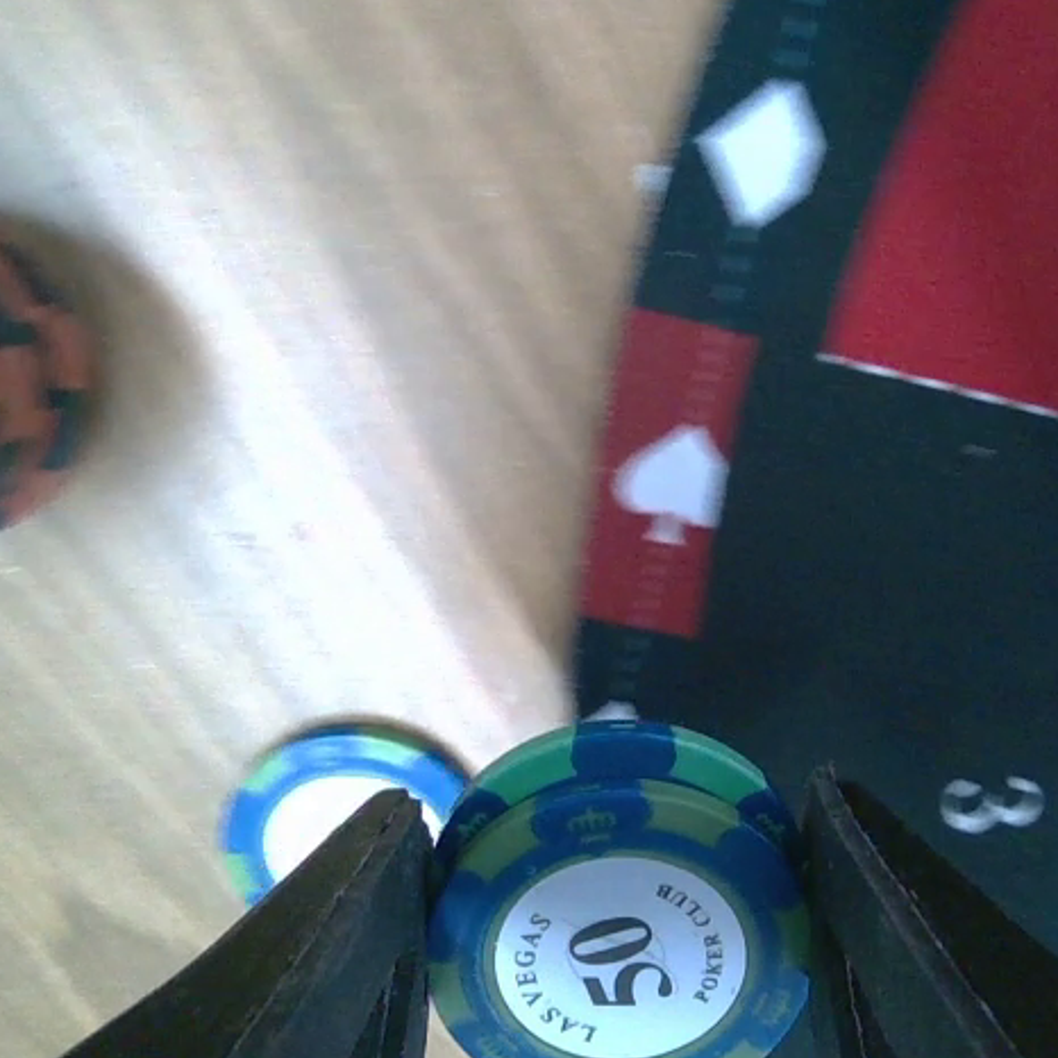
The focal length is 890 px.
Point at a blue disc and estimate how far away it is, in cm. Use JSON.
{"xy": [303, 791], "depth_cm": 13.1}
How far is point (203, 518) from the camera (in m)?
0.12
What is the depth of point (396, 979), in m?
0.09
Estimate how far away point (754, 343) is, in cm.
11.5
